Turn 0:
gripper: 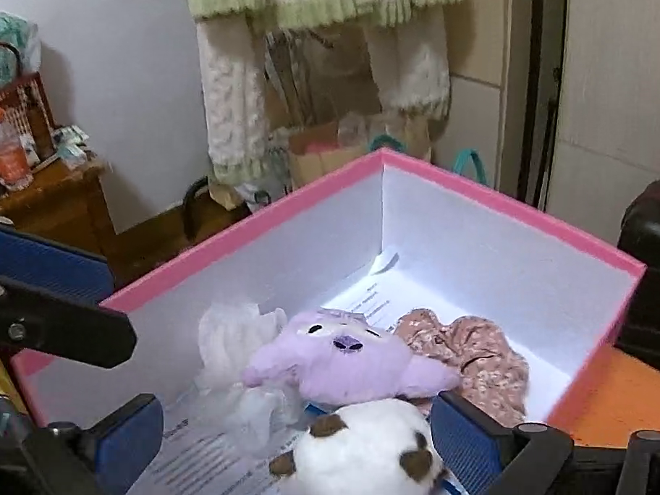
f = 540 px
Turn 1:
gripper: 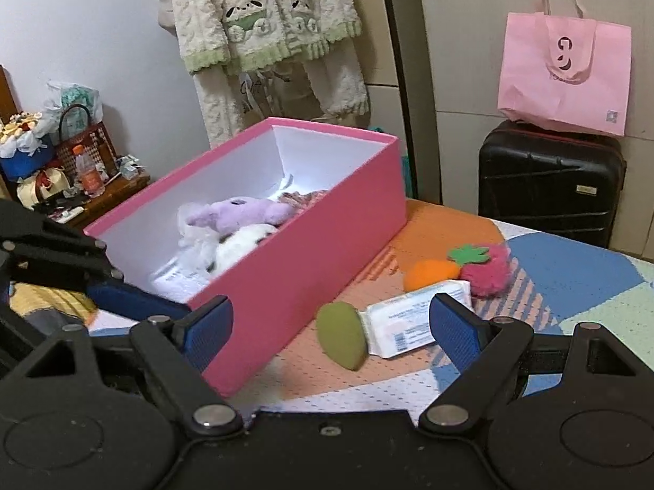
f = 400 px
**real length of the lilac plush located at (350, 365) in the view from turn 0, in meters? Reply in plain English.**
About 0.095 m.

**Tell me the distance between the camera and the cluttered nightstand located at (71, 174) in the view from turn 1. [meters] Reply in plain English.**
Estimated at 1.132 m.

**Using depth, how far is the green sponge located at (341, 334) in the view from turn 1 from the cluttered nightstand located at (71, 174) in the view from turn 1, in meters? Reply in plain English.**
Estimated: 1.233 m.

